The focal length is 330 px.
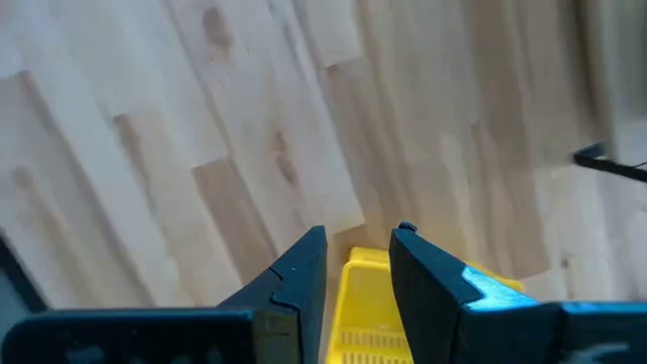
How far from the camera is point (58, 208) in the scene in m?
0.29

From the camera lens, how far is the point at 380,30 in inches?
10.65

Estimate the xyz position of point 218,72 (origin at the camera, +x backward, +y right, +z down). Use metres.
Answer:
(-0.272, -0.092, -0.092)

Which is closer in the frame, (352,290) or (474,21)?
(474,21)

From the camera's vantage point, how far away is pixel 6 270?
0.30 m

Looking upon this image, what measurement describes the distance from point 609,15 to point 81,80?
446 millimetres

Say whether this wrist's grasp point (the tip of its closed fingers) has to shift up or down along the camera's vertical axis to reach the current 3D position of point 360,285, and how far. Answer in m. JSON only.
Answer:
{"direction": "down", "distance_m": 0.082}

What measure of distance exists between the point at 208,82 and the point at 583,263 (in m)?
0.41

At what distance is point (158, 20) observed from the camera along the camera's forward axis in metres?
0.26

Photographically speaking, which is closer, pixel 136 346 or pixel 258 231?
pixel 136 346

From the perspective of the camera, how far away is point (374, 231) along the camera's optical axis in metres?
0.31

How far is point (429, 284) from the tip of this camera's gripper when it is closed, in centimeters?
3.7

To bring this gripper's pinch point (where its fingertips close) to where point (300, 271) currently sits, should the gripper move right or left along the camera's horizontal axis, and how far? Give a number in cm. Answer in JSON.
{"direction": "left", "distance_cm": 1.7}

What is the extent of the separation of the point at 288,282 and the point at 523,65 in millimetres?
305

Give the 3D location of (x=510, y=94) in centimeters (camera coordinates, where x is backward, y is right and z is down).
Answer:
(-28.9, 15.9, -7.9)

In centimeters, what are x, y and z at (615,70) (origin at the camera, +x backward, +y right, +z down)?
(-28.9, 25.3, -10.1)

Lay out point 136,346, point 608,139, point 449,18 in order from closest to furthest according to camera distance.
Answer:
point 136,346
point 449,18
point 608,139

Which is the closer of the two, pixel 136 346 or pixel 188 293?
pixel 136 346

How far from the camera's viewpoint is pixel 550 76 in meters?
0.29

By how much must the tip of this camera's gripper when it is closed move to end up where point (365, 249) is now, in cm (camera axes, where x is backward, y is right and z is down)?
(-20.6, 2.3, 4.4)

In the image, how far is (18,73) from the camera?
26.5 centimetres

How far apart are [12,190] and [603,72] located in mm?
533

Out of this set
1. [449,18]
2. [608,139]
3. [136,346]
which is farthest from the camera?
[608,139]

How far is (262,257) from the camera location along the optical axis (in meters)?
0.31

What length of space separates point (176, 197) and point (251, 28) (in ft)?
0.53

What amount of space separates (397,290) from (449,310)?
0.104 ft

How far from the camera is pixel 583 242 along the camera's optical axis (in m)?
0.33
